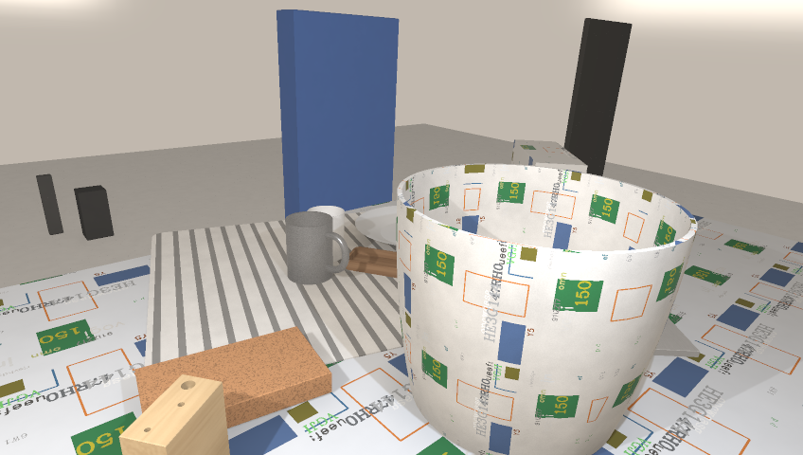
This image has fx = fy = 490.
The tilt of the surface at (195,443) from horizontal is 90°.
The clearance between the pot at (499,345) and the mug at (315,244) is 15.7cm.
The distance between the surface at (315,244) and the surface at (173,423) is 34.9cm.
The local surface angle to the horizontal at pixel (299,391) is 90°.
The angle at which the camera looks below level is 21°.
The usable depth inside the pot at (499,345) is 19.3cm.
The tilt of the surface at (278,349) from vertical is 90°.
